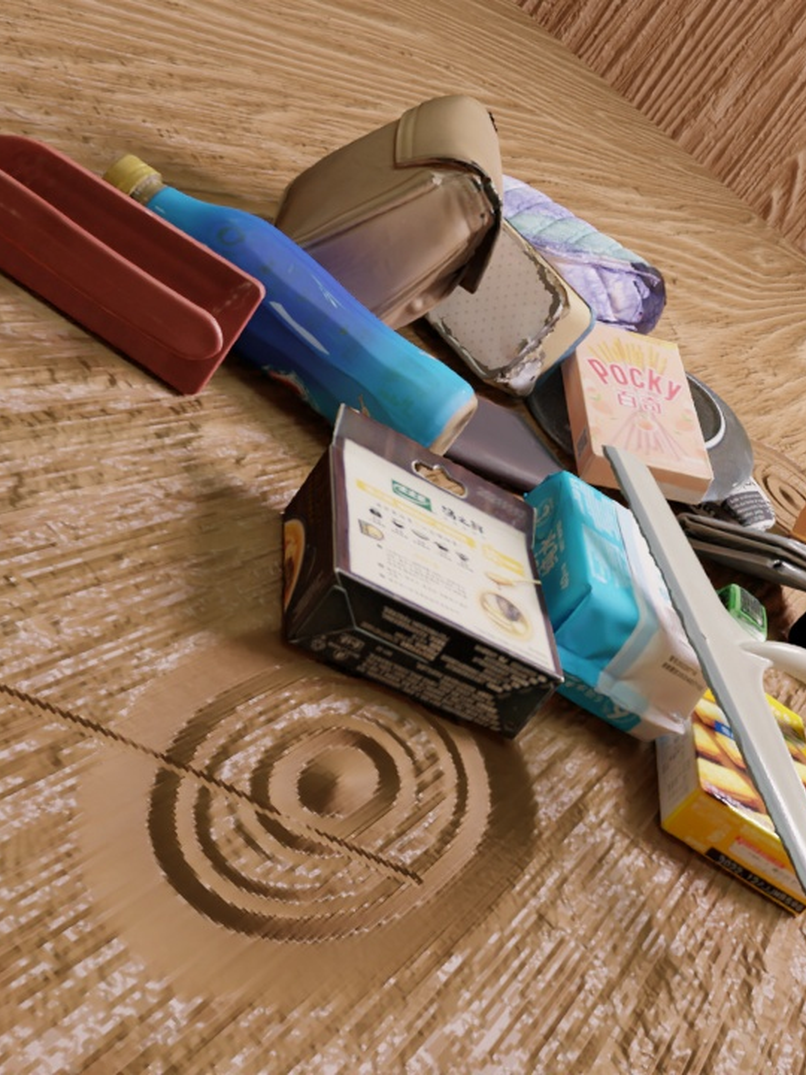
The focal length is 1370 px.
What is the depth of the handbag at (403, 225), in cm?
82.5
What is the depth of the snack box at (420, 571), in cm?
60.5
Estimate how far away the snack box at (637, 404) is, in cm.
92.5
